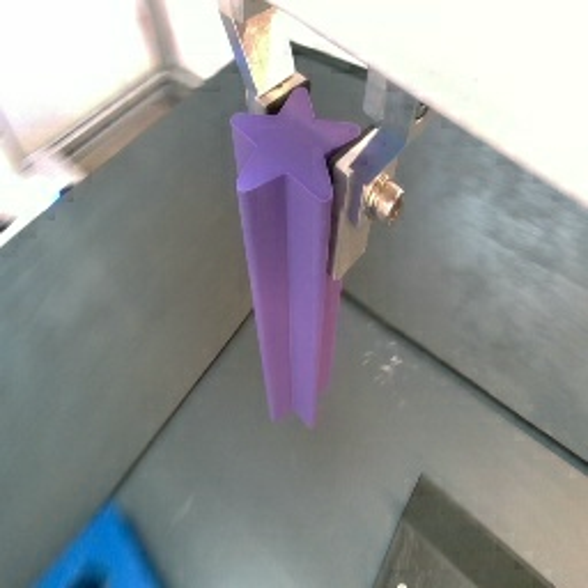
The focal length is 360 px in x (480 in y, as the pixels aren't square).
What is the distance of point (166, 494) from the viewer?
0.379 meters

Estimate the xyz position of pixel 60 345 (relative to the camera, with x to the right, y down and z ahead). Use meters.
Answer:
(-0.224, 0.036, 0.352)

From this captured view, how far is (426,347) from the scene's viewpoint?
17.14 inches

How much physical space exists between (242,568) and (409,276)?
0.307 meters

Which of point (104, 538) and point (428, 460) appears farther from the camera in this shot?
point (428, 460)

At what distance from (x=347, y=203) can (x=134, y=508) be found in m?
0.364

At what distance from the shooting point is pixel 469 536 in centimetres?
32.1

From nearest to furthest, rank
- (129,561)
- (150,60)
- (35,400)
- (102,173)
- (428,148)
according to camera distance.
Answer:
1. (129,561)
2. (35,400)
3. (102,173)
4. (428,148)
5. (150,60)

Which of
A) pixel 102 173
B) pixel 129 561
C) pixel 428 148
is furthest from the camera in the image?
pixel 428 148

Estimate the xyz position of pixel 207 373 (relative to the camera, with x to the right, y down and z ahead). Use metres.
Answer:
(-0.098, 0.071, 0.445)

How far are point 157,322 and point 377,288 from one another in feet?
0.890

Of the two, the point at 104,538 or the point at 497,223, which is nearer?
the point at 104,538

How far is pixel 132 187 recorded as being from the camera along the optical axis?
394 mm

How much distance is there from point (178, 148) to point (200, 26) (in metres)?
0.415

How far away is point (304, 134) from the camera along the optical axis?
0.129 meters

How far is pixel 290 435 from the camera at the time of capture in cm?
40.3

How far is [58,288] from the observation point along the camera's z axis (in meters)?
0.353

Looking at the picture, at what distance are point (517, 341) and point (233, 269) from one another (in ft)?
1.104

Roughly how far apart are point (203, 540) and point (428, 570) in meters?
0.216

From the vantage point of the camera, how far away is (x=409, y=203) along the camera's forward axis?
1.450 feet

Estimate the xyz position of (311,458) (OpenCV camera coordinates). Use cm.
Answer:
(2.6, 13.2, 39.0)

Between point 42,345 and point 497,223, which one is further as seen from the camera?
point 497,223

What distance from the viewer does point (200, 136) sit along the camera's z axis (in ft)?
1.450
